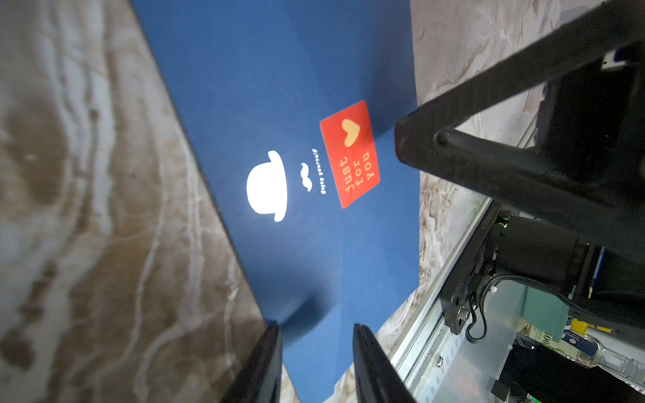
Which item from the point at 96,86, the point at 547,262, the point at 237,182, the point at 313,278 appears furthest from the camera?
the point at 547,262

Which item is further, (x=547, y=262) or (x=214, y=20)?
(x=547, y=262)

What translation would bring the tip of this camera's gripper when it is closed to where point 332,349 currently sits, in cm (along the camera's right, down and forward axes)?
(0.7, 1.9, 2.5)

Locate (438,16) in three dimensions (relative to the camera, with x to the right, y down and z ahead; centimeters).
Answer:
(6.6, -9.9, 12.4)

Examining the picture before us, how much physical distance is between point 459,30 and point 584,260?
202 millimetres

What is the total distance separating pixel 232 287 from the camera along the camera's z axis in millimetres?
79

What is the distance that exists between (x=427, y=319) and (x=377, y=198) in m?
0.136

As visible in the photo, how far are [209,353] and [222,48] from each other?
91mm

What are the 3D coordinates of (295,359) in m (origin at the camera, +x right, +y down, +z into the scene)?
(-0.011, 0.064, 0.104)

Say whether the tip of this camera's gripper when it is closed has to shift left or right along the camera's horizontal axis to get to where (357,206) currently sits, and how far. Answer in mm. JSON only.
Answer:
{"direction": "right", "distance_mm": 19}

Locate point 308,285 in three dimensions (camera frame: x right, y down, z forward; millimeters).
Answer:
(-4, 32, 100)

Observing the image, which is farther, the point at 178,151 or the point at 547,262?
the point at 547,262

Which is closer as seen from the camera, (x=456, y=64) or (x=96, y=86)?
(x=96, y=86)

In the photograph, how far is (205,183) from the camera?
67 mm

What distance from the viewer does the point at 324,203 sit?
9.7 centimetres

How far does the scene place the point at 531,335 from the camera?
58.2cm

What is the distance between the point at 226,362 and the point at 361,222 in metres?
0.079

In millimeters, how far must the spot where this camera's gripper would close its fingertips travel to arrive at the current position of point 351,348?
47

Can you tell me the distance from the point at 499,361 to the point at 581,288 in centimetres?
43.0

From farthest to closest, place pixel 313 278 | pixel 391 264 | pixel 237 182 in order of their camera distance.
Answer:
pixel 391 264
pixel 313 278
pixel 237 182

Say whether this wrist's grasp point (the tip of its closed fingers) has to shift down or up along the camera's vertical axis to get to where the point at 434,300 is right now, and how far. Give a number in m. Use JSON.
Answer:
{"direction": "down", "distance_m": 0.023}

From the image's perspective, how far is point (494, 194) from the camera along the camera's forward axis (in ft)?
0.245

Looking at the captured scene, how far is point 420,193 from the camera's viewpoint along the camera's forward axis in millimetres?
147

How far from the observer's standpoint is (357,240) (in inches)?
4.53

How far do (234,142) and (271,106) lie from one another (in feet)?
0.057

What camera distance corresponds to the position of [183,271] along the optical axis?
6.8cm

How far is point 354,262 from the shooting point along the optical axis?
117 mm
